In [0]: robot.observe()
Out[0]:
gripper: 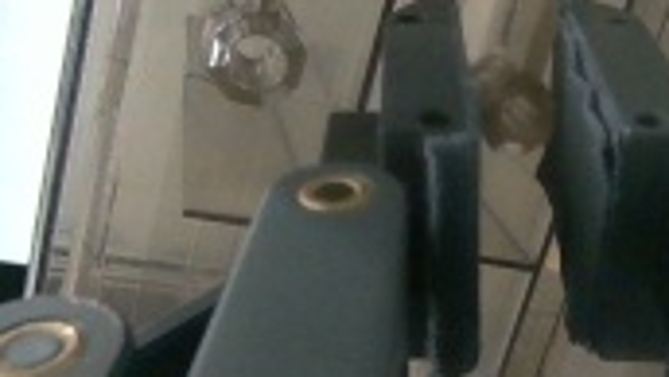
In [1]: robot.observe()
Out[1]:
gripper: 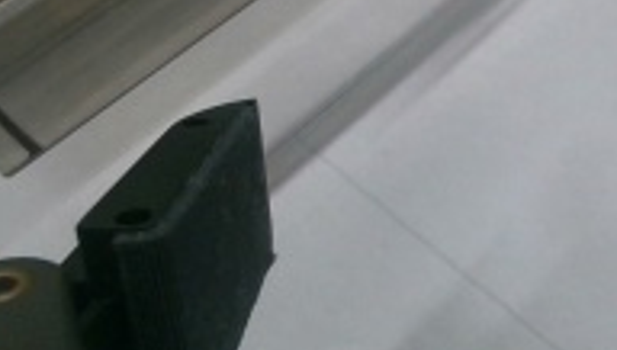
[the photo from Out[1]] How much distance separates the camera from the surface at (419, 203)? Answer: 154 mm.
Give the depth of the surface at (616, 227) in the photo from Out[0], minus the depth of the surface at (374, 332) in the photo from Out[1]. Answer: -57 mm.
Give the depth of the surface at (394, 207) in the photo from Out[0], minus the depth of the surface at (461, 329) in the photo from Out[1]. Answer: -58 mm.
